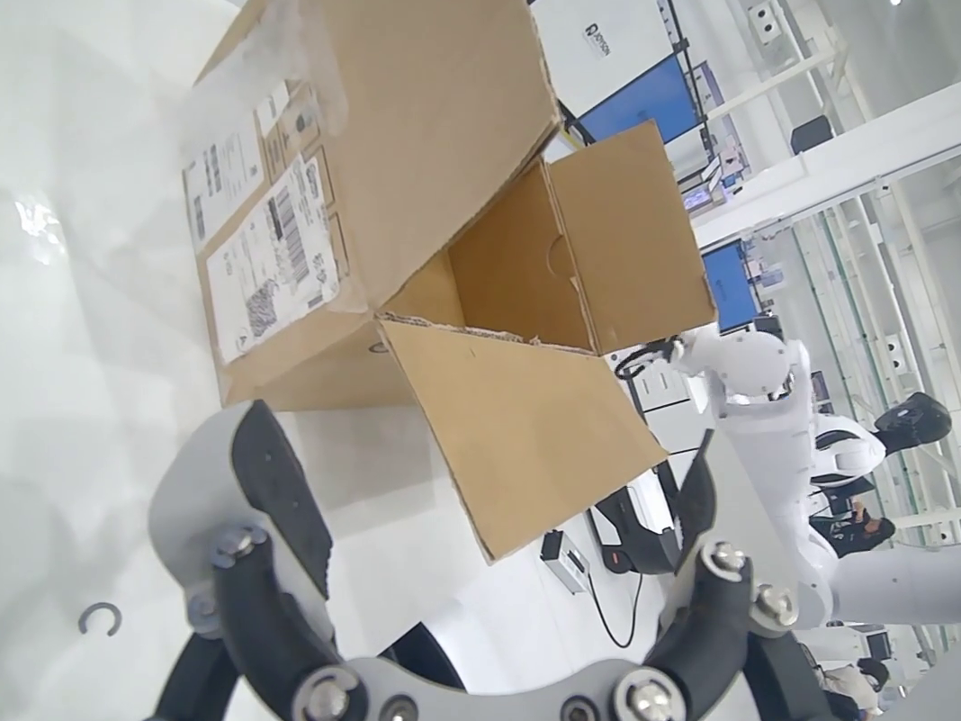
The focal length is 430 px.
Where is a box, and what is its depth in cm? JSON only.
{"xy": [390, 244], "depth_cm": 18.1}
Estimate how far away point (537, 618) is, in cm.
157.1
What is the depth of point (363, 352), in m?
0.230
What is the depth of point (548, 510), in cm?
21.2
